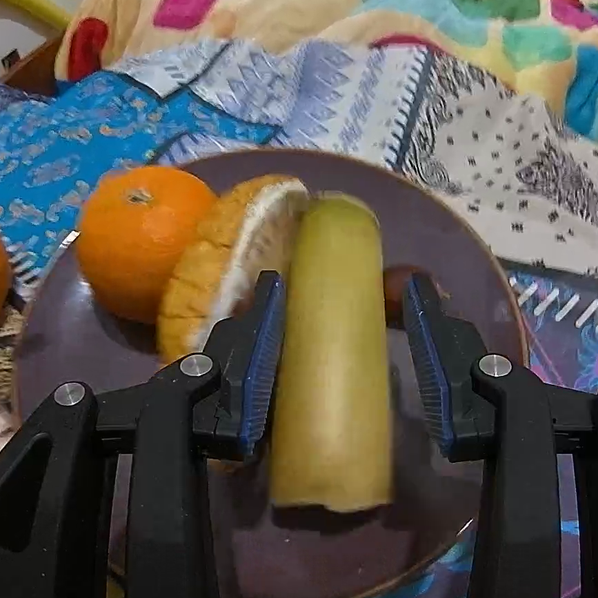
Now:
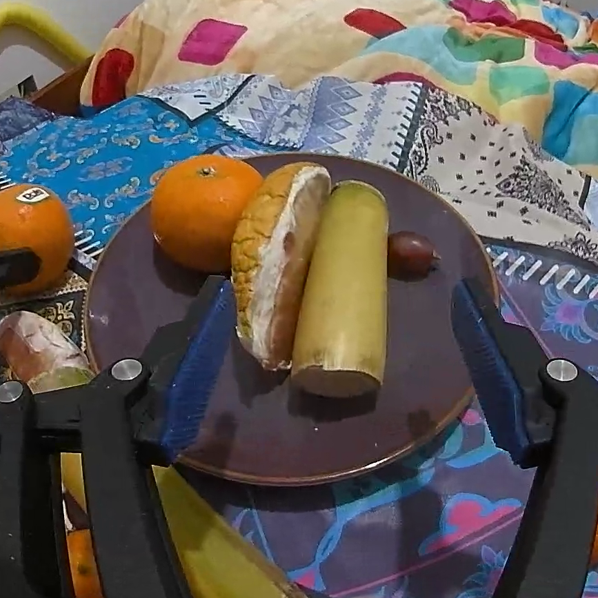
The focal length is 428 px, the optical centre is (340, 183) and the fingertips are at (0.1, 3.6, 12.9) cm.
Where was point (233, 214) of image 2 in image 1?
[168, 263]
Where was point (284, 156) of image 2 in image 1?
[252, 157]
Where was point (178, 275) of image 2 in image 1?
[118, 326]
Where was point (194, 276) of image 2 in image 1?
[137, 328]
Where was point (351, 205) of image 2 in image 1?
[334, 237]
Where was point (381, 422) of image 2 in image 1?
[380, 533]
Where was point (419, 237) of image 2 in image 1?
[425, 271]
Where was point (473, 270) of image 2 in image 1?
[495, 313]
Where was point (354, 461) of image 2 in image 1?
[343, 587]
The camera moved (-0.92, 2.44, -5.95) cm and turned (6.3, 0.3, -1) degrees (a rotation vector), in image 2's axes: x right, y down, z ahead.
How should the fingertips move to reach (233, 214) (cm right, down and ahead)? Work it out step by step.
Same point in image 1: (168, 263)
Lens distortion: noticeable, but triangulation still works here
Without the rotation = (168, 263) rotated by (-6.3, -0.3, 1) degrees = (159, 310)
Shift in y = 310 − 214 = 96 px
Pixels from centre = 310 − 183 = 127 px
Depth = (focal length × move down − pixels from centre × move ahead) / shift = (428 × 2.44 − 127 × (-5.95)) / 96 = (1044.32 − (-755.65)) / 96 = 1799.97 / 96 = 18.7 cm
Right of the camera = (x − centre x) × depth / focal length = (233 − 340) × 18.7 / 428 = -4.7 cm
Down from the camera = (y − centre y) × depth / focal length = (214 − 183) × 18.7 / 428 = 1.4 cm
From the fingertips = (right, down, depth) − fingertips = (-4.7, 1.4, 18.7) − (0.1, 3.6, 12.9) = (-4.8, -2.2, 5.8) cm
Is that point where the fingertips would close? no
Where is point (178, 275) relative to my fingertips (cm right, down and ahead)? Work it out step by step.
Same point in image 1: (118, 326)
Lens distortion: too large to triangulate
Depth by eye ≈ 20.4 cm
Right of the camera ≈ -8.3 cm
Down from the camera ≈ 4.7 cm
From the fingertips = (right, down, depth) − fingertips = (-8.3, 4.7, 20.4) − (0.1, 3.6, 12.9) = (-8.4, 1.1, 7.5) cm
Is that point where the fingertips would close? no
